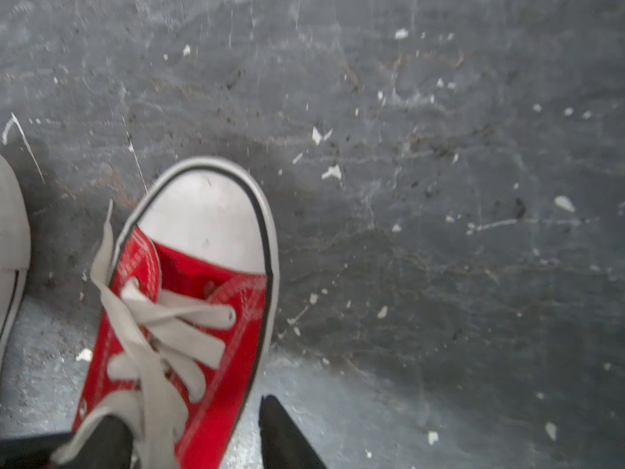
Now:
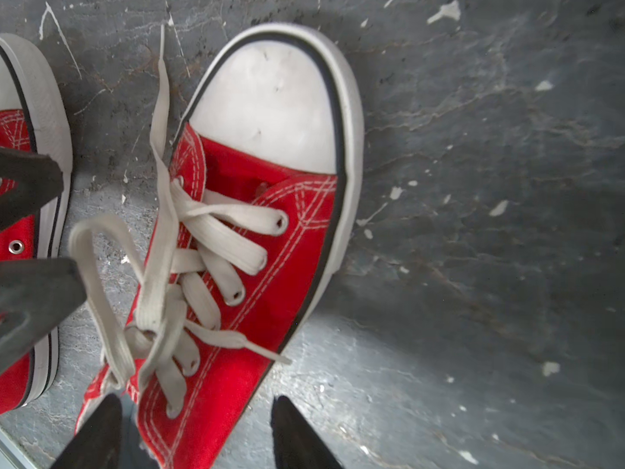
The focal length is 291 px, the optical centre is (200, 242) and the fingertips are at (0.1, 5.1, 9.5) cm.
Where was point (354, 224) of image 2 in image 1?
[283, 318]
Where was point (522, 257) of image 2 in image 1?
[402, 349]
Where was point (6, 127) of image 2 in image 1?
out of view
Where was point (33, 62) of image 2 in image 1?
out of view
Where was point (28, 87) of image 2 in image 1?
out of view
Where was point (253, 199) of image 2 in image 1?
[207, 298]
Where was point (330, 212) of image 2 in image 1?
[263, 304]
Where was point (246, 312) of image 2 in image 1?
[207, 406]
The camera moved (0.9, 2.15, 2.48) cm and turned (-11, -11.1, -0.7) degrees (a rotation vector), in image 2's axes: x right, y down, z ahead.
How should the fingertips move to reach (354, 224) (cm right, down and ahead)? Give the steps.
In image 1: (283, 318)
Lens distortion: small, but non-square pixels can throw off triangulation
Depth ≈ 14.3 cm
Right of the camera = (x − centre x) × depth / focal length = (354 − 200) × 14.3 / 291 = 7.6 cm
Down from the camera = (y − centre y) × depth / focal length = (224 − 242) × 14.3 / 291 = -0.9 cm
From the fingertips = (right, down, depth) − fingertips = (7.6, -0.9, 14.3) − (0.1, 5.1, 9.5) = (7.5, -6.0, 4.8) cm
Would the fingertips close on that exact spot? no
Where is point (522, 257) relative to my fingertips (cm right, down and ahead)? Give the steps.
In image 1: (402, 349)
Lens distortion: small, but non-square pixels can throw off triangulation
Depth ≈ 11.8 cm
Right of the camera = (x − centre x) × depth / focal length = (522 − 200) × 11.8 / 291 = 13.1 cm
Down from the camera = (y − centre y) × depth / focal length = (257 − 242) × 11.8 / 291 = 0.6 cm
From the fingertips = (right, down, depth) − fingertips = (13.1, 0.6, 11.8) − (0.1, 5.1, 9.5) = (13.0, -4.5, 2.3) cm
Would the fingertips close on that exact spot? no
